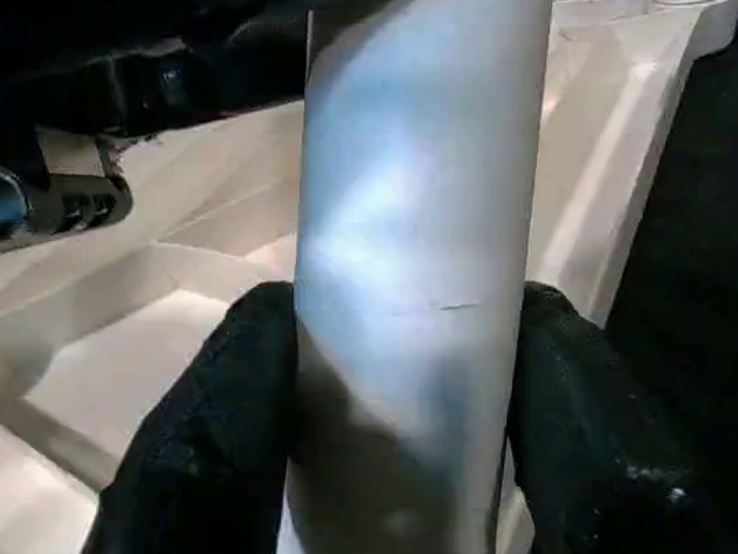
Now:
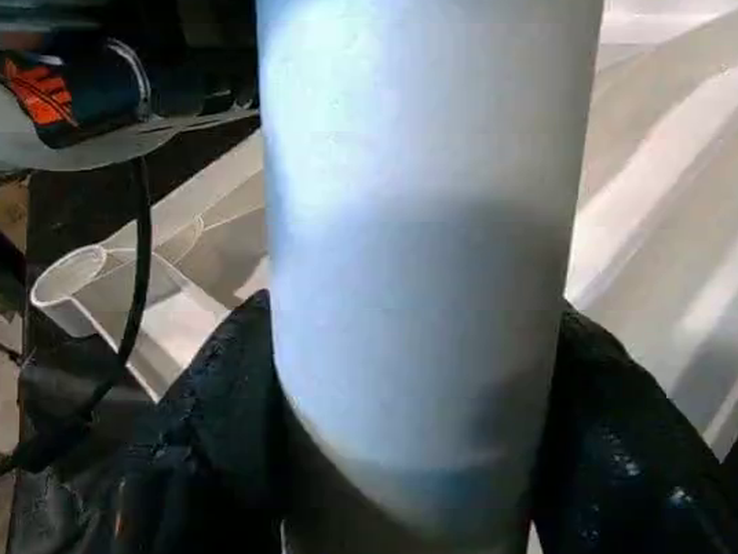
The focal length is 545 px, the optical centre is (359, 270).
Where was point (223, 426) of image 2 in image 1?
on the gripper
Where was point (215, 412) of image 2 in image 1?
on the gripper
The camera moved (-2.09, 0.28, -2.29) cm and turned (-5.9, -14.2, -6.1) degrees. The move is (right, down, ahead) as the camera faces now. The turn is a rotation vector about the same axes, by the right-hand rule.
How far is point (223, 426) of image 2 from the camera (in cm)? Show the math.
Match in image 1: it moves with the camera, so can't triangulate
Depth ≈ 6.8 cm
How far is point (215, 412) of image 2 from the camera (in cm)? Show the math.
Match in image 1: it moves with the camera, so can't triangulate
Depth ≈ 7.0 cm
